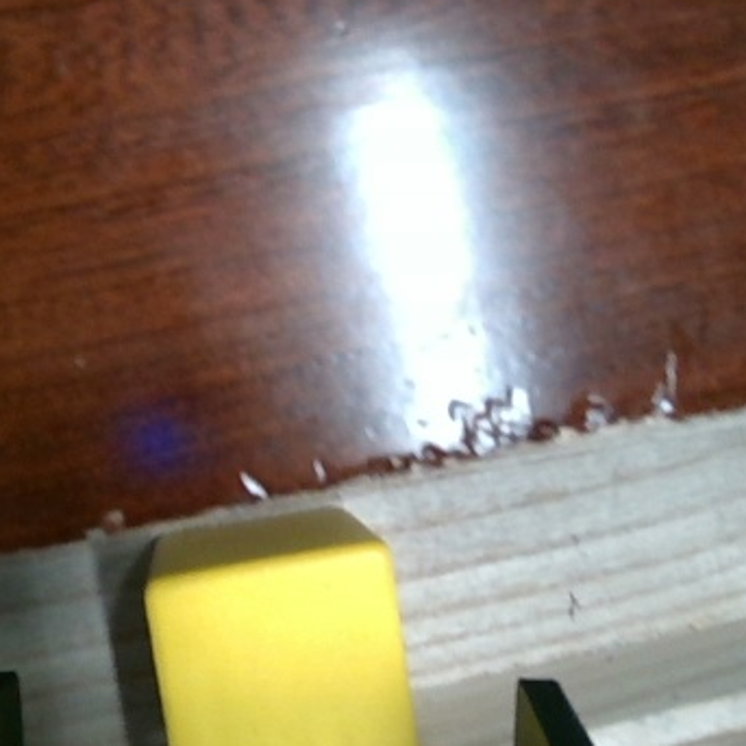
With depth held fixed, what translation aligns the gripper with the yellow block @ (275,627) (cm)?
Left 0.0cm, up 1.2cm.
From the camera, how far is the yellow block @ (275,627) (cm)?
Approx. 16.7cm.
